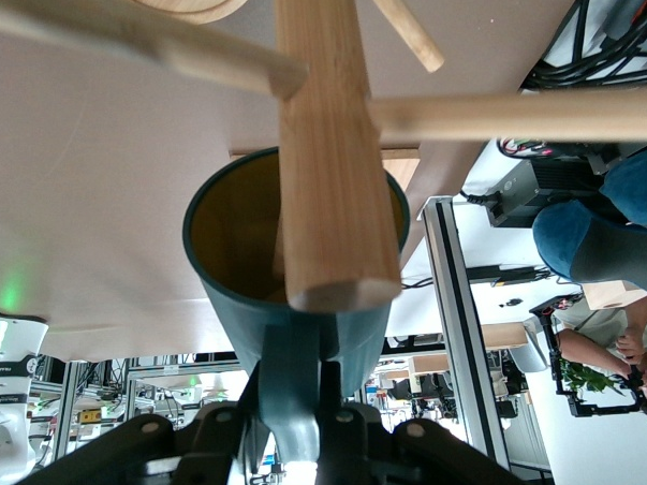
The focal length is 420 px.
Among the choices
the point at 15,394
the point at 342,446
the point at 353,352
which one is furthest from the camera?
the point at 15,394

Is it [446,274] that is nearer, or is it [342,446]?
[342,446]

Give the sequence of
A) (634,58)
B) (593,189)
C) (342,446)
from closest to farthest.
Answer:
(342,446) → (634,58) → (593,189)

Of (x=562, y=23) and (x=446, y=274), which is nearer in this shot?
(x=562, y=23)

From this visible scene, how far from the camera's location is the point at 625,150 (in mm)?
511

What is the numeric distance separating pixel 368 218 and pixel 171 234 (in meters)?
0.671

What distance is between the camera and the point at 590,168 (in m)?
0.600

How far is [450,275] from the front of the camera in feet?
2.001

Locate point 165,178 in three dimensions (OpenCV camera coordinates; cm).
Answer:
(-20.8, -8.4, 54.8)

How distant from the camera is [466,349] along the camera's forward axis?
0.564 m

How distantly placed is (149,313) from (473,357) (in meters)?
0.887

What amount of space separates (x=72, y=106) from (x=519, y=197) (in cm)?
57.8

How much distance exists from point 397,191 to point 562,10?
330mm

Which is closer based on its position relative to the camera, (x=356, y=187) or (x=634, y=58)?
(x=356, y=187)

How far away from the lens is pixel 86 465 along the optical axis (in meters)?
0.097

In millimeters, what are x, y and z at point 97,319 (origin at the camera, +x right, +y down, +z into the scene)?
(-621, 211, 1131)

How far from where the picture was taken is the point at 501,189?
2.120 ft

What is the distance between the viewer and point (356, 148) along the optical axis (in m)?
0.091

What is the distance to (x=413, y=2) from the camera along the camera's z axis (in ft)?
1.133

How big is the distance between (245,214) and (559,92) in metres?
0.138

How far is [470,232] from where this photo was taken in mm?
815

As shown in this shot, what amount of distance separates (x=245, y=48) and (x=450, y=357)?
571 mm

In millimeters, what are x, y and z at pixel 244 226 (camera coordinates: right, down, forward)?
(-37, -7, 195)
